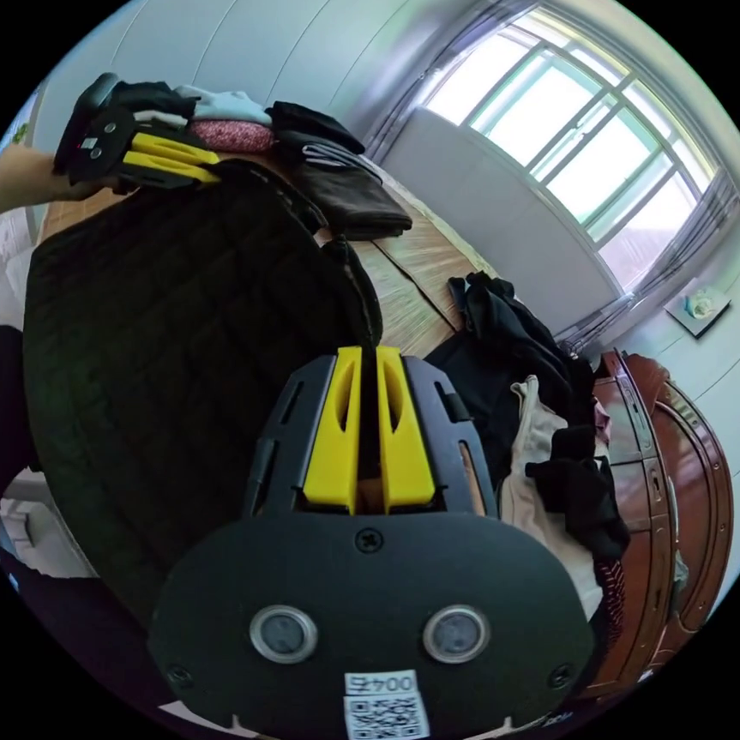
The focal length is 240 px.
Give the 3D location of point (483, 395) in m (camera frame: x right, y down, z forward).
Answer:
(0.268, 0.062, 0.531)

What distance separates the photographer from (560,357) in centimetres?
73.1

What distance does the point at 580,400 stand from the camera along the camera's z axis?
724 mm

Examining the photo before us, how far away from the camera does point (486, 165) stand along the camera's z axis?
5.045 feet

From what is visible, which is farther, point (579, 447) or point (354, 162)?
point (354, 162)

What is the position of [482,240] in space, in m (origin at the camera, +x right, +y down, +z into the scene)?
(1.074, -1.232, 1.946)

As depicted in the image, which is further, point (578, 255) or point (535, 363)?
point (578, 255)

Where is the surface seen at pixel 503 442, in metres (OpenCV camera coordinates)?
(0.284, 0.157, 0.453)

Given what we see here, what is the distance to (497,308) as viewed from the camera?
65.8cm

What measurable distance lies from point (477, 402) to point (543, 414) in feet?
1.065

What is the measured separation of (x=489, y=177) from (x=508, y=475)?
2.410 m

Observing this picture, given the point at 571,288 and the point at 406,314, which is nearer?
the point at 406,314

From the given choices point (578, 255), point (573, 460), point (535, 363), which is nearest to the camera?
point (573, 460)

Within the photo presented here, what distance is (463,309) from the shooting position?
760 millimetres

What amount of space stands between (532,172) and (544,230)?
0.560 metres

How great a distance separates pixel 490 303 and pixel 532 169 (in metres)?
2.052

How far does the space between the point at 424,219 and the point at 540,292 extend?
1.519 meters

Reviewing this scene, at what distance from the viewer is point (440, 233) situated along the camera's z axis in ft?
3.848

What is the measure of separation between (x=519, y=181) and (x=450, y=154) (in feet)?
2.271

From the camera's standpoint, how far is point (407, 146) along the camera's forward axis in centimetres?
176.5

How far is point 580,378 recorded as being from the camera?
2.413 feet

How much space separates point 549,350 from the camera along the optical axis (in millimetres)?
717

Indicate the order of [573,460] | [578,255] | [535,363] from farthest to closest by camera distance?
[578,255]
[535,363]
[573,460]
